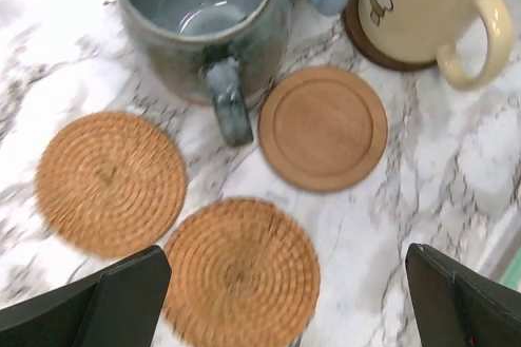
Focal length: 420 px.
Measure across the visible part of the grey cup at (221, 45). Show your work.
True size ≈ 8.2 cm
Edge pixels: (135, 45), (285, 45)
Size in pixels = 285 - 135 = 150 px
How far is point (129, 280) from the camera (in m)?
0.12
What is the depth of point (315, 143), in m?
0.29
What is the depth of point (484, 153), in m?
0.30
